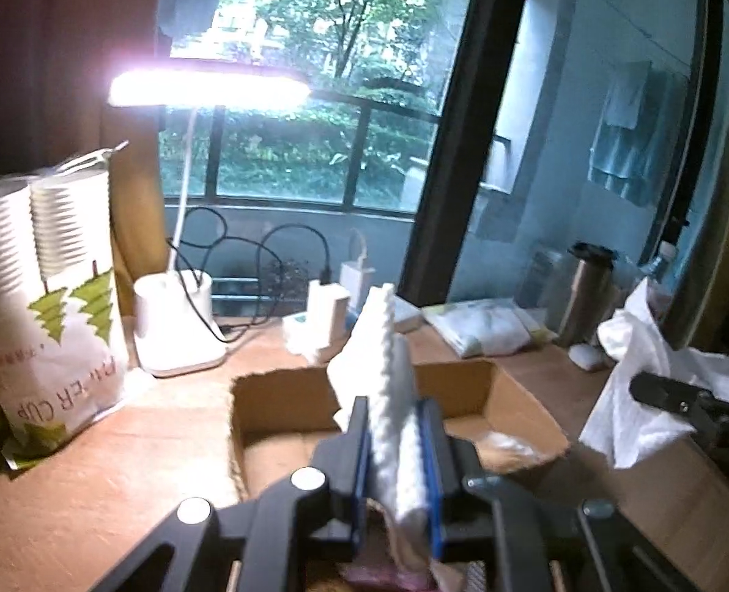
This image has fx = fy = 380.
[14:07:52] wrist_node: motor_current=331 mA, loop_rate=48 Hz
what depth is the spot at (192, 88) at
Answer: Approx. 20.8 cm
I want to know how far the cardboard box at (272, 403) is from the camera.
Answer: Approx. 29.6 cm
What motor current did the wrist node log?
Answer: 331 mA
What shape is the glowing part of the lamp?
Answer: It is a long, narrow bar.
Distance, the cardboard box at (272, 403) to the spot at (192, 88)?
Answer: Approx. 24.9 cm
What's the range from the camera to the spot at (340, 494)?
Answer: Approx. 7.3 cm
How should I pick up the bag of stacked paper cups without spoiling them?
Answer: Gently, without squeezing the cups.
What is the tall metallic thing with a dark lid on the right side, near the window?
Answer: It looks like a metal bottle or tumbler.
